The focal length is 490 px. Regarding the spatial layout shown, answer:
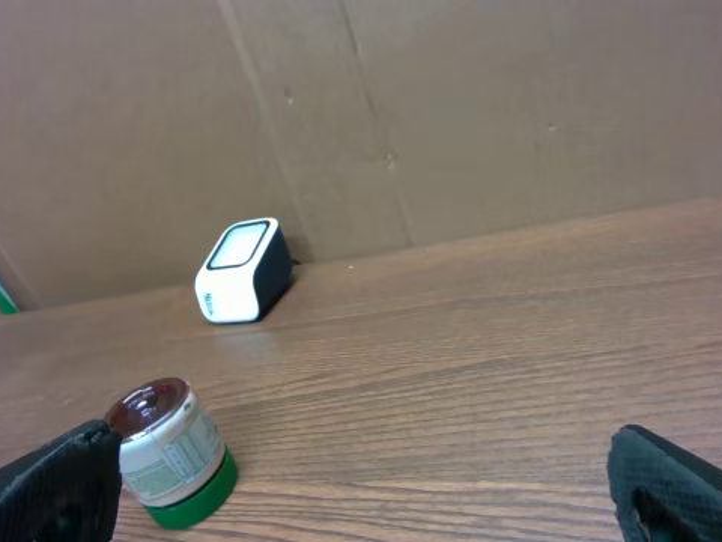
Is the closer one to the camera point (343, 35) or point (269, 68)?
point (343, 35)

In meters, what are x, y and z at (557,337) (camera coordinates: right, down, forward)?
(0.161, 0.055, 0.395)

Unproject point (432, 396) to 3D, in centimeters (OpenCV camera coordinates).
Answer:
(5.6, 9.8, 37.9)

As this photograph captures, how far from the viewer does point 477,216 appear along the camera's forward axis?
61.1 centimetres

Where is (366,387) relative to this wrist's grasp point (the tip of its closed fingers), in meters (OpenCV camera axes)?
(0.002, 0.064, 0.320)

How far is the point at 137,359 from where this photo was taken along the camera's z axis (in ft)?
1.97

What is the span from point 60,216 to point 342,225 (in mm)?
504

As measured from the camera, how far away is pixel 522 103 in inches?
20.96

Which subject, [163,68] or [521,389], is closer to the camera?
[521,389]

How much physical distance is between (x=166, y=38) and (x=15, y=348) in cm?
52.5

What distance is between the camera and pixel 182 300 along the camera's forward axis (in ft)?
2.40

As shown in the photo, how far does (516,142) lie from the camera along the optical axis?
0.56 m

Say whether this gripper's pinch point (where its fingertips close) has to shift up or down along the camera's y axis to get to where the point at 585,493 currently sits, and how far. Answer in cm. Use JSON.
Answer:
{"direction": "down", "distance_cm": 9.0}

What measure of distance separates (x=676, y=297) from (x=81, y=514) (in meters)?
0.43

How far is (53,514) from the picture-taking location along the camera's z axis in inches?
3.08

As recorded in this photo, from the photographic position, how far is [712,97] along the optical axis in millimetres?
480

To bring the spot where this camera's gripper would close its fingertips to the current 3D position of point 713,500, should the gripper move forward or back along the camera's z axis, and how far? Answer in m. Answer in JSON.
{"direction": "back", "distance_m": 0.029}

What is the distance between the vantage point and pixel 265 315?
0.60 meters

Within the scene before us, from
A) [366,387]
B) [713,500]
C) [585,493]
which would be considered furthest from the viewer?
[366,387]

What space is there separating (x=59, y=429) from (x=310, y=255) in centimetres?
36.4

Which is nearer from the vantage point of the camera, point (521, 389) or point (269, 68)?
point (521, 389)

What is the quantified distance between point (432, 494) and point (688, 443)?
15.3 centimetres

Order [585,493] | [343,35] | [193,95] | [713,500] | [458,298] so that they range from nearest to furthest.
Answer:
1. [713,500]
2. [585,493]
3. [458,298]
4. [343,35]
5. [193,95]

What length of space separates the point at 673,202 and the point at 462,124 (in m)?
0.26

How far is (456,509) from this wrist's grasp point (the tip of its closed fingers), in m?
0.22

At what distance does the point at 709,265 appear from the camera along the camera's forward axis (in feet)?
1.37

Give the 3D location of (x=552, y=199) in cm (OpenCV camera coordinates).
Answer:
(23.0, -8.5, 57.5)
